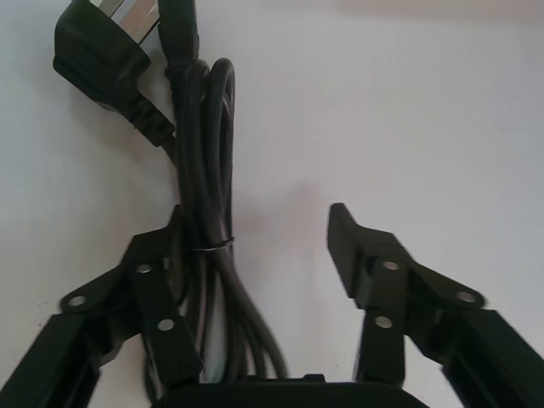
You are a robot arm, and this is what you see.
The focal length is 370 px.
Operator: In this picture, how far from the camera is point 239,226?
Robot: Its depth is about 7.1 inches.
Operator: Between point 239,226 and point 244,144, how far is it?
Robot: It's about 1.6 inches.
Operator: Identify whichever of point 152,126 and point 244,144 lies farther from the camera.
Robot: I'd go with point 244,144.
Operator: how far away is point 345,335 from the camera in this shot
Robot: Close to 8.0 inches.
